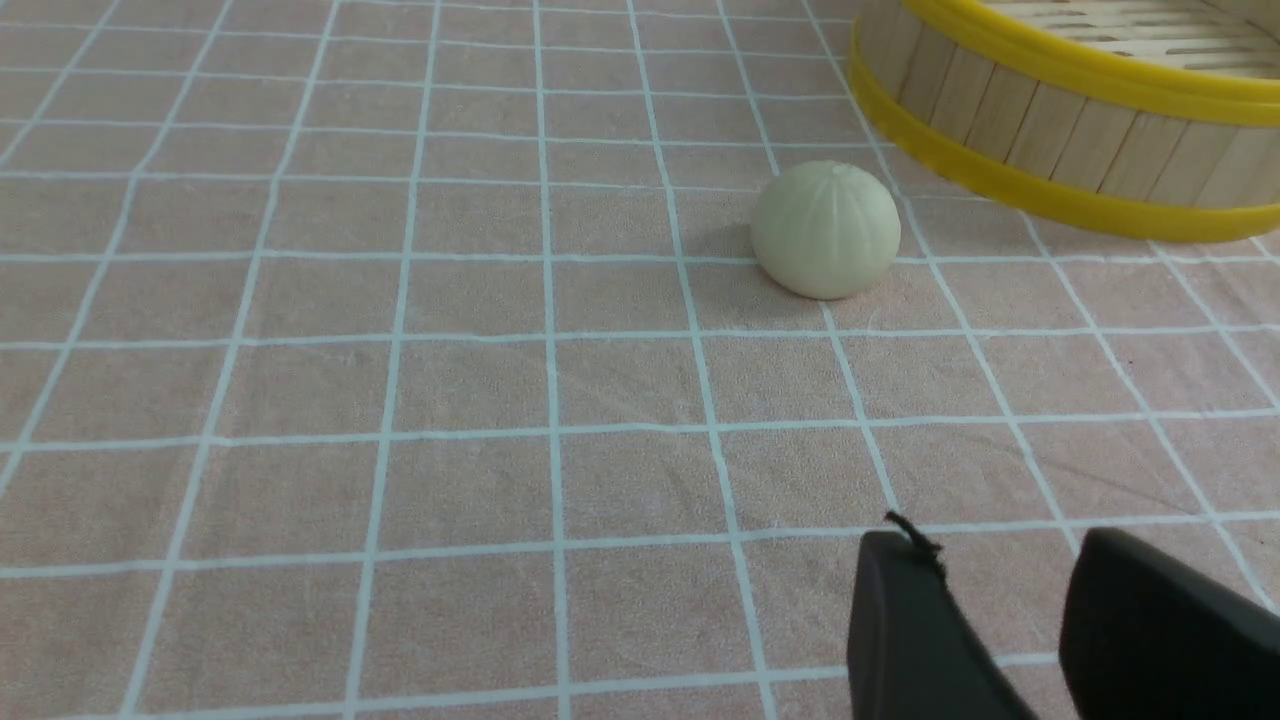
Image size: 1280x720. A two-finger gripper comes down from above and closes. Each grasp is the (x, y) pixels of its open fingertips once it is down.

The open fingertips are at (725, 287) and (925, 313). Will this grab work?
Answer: No

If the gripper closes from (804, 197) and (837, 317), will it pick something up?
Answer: Yes

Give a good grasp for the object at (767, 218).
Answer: [[724, 242], [913, 261]]

